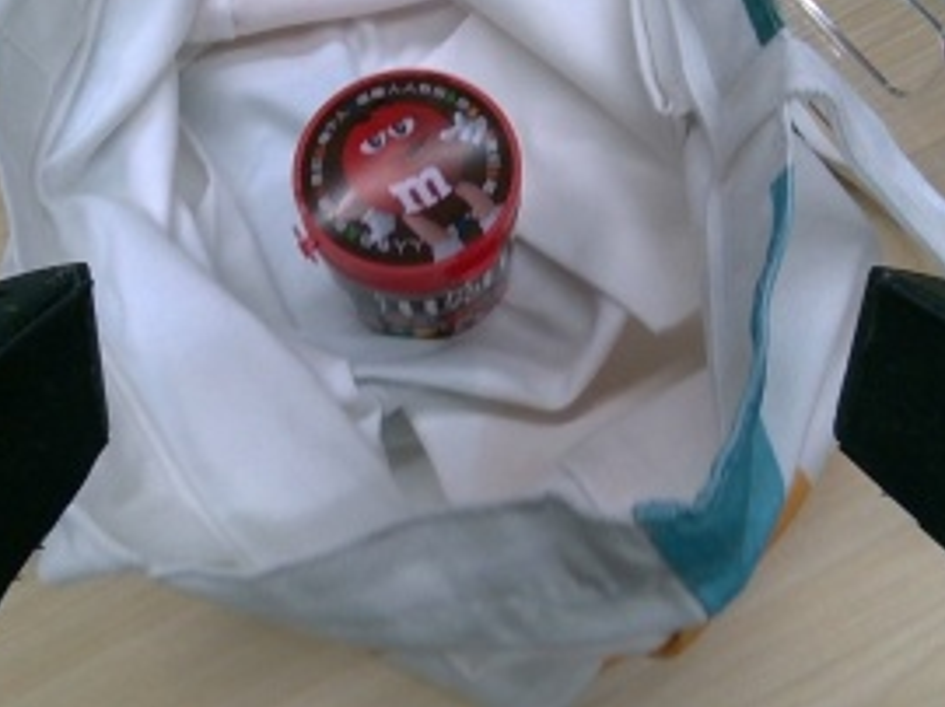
**Question:** Set the gripper width for the round tin seen at <407, 145>: how wide is it?
**Answer:** approximately 6.1 cm

**Question:** Where along the depth axis is the round tin seen at <407, 145>, counting from the camera?
**Answer:** approximately 21.1 cm

